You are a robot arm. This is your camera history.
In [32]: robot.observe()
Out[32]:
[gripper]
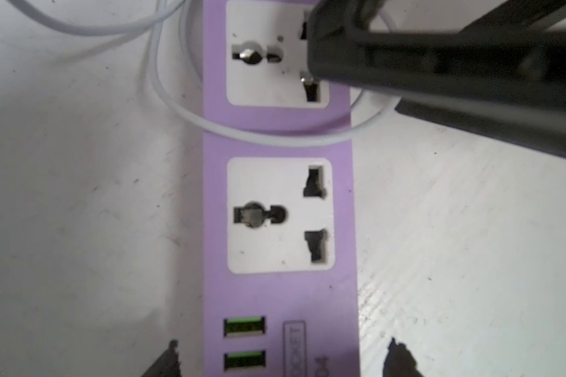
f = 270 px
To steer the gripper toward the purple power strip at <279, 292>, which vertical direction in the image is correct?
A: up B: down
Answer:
A
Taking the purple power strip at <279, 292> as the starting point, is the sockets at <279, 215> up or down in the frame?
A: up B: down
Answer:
A
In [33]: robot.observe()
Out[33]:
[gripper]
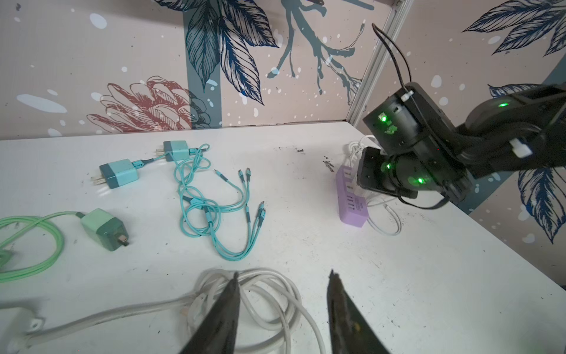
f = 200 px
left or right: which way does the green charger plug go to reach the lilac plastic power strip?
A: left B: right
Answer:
B
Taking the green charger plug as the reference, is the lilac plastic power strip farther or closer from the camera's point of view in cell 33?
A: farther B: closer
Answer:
A
